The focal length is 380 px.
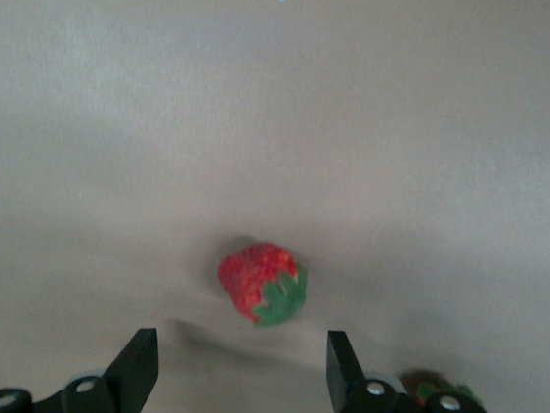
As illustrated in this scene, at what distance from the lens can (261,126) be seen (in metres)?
0.167

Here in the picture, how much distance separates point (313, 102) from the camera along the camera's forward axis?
167 mm

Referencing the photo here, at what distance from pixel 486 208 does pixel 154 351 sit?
15.8 cm

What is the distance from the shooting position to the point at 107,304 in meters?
0.171

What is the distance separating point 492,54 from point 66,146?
0.632ft

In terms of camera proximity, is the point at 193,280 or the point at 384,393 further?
the point at 193,280

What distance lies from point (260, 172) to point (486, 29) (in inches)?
4.62

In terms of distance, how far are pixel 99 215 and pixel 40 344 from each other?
2.61 inches

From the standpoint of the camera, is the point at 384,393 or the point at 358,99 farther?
the point at 358,99

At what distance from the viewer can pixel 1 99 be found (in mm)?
162

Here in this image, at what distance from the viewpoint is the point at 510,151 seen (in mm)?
171

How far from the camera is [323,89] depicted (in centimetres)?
16.6

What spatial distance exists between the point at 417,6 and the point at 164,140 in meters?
0.125

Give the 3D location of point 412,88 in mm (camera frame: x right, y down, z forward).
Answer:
(61, -52, 167)

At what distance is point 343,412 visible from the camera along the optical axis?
0.098 metres

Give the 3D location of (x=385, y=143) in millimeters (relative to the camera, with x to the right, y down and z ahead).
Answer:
(49, -28, 169)

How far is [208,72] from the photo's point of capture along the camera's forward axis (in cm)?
16.4

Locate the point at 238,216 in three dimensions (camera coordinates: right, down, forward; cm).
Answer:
(-1.6, 0.5, 17.0)

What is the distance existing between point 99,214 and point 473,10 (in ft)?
0.617

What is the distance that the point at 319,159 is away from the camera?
0.169 m

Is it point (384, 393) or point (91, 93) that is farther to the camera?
point (91, 93)
